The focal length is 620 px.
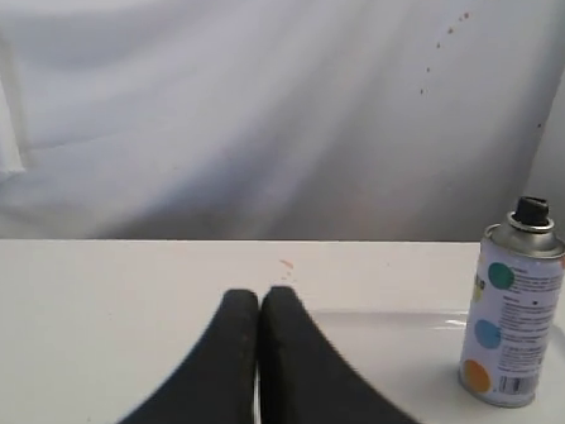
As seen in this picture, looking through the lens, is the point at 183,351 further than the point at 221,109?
No

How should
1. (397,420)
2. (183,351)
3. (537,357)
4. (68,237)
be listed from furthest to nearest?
(68,237) → (183,351) → (537,357) → (397,420)

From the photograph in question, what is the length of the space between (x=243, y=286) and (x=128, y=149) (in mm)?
338

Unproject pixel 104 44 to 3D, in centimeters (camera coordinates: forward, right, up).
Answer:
(83.4, -24.3, 22.7)

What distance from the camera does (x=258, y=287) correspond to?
2.208ft

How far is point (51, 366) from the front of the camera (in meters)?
0.534

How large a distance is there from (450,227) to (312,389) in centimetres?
98.0

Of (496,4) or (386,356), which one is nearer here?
(386,356)

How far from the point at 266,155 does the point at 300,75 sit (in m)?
0.129

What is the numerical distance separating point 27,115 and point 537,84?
2.425 feet

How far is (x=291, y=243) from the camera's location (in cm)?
77.6

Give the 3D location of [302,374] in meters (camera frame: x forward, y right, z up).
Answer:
(0.086, 0.003, -0.022)

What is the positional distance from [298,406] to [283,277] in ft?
2.039

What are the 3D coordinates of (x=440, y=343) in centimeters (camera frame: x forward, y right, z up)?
(59.9, 14.8, -12.3)

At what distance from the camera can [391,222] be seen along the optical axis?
101.0 cm

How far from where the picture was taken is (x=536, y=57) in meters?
0.913

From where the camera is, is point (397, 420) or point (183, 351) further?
point (183, 351)

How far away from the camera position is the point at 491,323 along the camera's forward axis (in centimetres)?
50.6

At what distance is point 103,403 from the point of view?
0.498 metres

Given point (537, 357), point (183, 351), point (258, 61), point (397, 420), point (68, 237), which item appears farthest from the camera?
point (68, 237)

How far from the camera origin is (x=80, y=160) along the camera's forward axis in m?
0.902

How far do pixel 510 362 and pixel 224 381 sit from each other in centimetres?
47.4

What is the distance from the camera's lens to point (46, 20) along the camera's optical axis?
812mm
